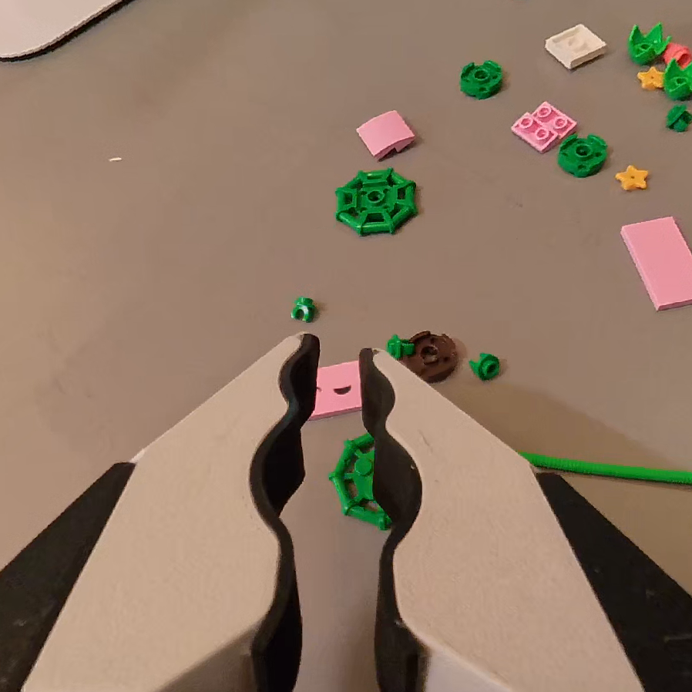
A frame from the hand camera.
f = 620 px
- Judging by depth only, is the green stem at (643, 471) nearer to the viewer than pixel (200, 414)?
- no
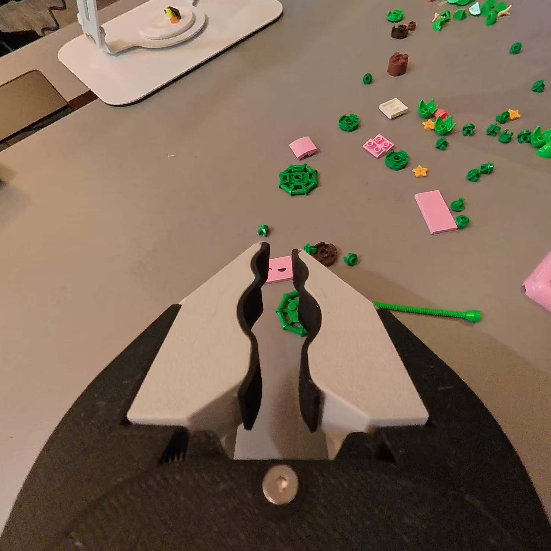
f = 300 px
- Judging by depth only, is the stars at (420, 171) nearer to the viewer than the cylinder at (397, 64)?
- yes
